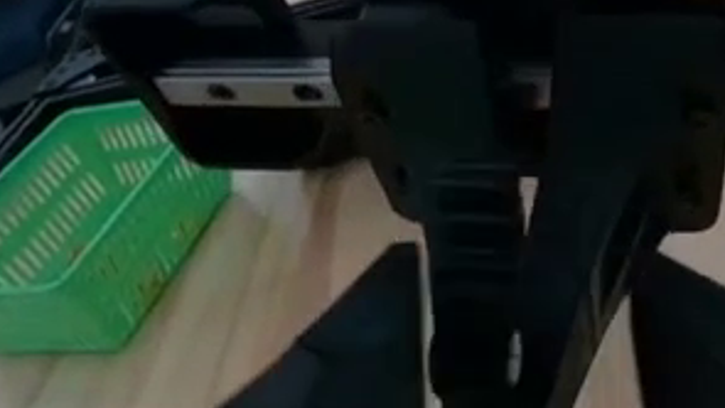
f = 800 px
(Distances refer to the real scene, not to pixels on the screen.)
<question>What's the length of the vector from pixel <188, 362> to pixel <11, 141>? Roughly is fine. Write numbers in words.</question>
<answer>Two hundred ninety-nine millimetres.</answer>
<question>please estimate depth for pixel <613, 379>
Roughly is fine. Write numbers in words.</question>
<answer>Two hundred eighty-two millimetres.</answer>
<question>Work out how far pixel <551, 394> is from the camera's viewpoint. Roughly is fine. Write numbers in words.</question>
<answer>One hundred fourteen millimetres.</answer>
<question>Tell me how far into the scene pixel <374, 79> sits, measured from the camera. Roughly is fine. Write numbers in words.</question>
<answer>One hundred thirty-nine millimetres.</answer>
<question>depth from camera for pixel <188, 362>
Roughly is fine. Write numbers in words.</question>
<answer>Three hundred eighty millimetres.</answer>
